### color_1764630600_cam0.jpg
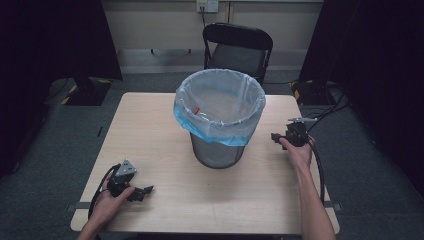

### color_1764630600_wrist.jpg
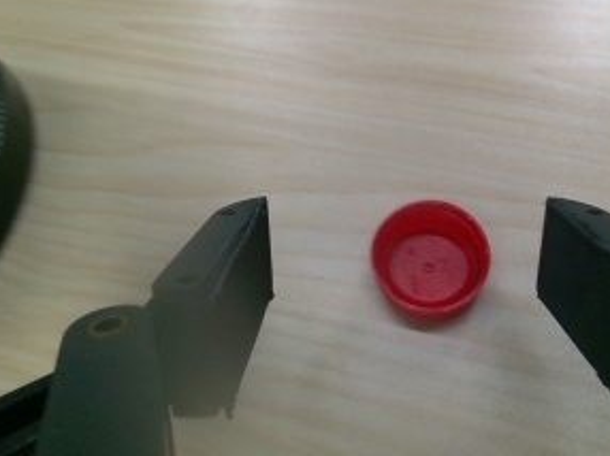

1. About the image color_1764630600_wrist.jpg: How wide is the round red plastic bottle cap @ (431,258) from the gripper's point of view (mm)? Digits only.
33
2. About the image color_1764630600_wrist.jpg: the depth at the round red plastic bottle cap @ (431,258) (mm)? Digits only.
138
